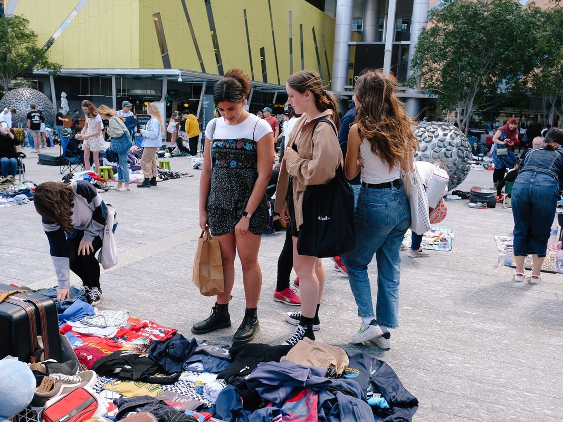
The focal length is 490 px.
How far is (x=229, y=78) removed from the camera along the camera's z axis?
3.39 m

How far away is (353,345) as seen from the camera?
149 inches

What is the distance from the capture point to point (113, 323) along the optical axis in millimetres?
3750

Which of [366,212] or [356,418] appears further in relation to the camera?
[366,212]

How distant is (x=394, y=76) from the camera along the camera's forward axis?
3949 millimetres

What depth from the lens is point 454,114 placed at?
37298 millimetres

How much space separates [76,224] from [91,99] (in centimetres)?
2523

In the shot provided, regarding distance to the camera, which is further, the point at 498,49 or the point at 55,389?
the point at 498,49

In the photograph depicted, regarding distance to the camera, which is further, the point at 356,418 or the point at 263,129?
the point at 263,129

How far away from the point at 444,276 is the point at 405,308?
128 cm

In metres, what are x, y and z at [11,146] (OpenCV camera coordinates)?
(-5.70, -1.36, 10.25)

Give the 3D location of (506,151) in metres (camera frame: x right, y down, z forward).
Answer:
(5.08, -1.34, 11.18)

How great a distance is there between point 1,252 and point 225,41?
25796mm

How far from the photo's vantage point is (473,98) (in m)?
24.8

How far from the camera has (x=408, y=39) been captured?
4087 cm

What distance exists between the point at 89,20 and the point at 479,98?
20170 mm

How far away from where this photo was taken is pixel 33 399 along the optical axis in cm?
226

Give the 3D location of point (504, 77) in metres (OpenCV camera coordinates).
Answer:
(11.00, -6.57, 24.45)

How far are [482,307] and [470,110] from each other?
73.0 ft

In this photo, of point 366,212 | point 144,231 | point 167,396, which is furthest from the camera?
point 144,231

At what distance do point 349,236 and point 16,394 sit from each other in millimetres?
2104

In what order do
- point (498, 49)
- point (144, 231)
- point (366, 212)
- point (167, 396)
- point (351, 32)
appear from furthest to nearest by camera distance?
1. point (351, 32)
2. point (498, 49)
3. point (144, 231)
4. point (366, 212)
5. point (167, 396)

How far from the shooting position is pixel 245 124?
3476 mm
